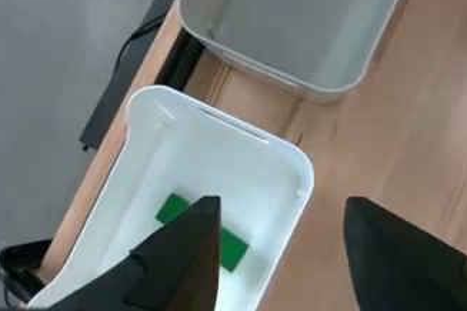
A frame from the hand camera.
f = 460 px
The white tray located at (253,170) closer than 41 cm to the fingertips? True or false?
true
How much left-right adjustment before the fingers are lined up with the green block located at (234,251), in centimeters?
2 cm to the left
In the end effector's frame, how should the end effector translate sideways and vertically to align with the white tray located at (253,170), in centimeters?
1 cm to the left, 10 cm down
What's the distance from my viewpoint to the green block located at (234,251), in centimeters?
35 cm
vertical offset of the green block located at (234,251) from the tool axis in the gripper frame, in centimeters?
15 cm down
